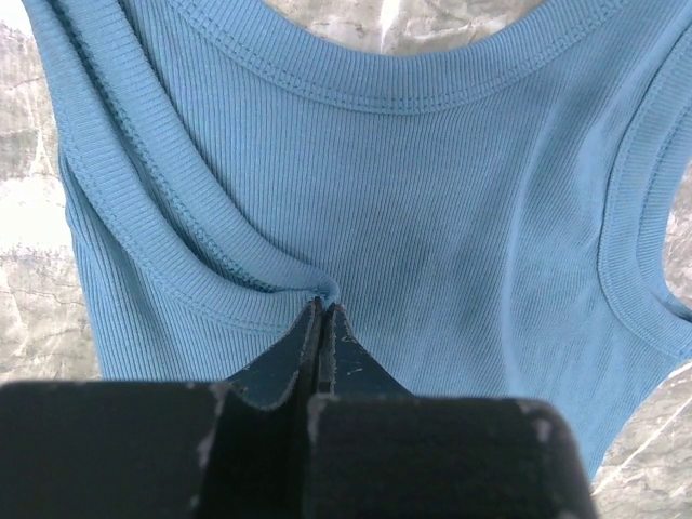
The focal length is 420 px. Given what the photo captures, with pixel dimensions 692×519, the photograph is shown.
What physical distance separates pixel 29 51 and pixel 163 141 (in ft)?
0.139

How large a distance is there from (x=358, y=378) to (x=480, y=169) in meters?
0.113

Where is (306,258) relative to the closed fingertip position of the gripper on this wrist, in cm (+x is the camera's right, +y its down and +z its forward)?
(-0.9, -1.9, 1.8)

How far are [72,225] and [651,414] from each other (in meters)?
0.316

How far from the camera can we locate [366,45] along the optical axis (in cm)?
14.1

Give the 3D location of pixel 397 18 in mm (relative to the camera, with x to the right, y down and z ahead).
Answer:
(18, -81, 140)

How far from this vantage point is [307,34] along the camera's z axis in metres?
0.134

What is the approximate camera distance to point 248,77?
0.138m

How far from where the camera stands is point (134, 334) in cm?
15.5

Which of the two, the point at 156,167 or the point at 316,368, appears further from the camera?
the point at 156,167

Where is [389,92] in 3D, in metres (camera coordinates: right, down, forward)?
(0.016, -0.059, 0.147)

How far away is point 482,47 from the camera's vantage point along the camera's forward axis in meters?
0.147

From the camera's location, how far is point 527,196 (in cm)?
17.1

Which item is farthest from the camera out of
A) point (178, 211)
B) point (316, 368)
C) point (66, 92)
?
point (178, 211)

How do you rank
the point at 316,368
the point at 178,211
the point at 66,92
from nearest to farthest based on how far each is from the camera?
the point at 316,368
the point at 66,92
the point at 178,211

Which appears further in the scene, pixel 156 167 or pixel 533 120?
pixel 533 120

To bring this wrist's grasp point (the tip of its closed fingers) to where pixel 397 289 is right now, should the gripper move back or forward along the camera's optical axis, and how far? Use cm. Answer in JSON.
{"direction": "forward", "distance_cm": 2.9}

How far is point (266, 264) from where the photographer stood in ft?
0.526

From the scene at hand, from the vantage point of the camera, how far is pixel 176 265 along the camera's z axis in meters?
0.150

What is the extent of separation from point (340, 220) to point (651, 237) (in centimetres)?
14.5

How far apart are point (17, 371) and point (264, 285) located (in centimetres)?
10.0

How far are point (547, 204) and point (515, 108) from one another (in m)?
0.042

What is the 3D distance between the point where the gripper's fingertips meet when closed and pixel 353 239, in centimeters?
3.4

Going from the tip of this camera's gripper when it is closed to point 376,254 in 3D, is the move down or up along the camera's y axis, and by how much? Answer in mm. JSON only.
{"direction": "up", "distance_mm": 21}

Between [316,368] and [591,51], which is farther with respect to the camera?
[591,51]

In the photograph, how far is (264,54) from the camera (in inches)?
5.28

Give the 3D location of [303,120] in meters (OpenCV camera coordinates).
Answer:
(-0.014, -0.049, 0.147)
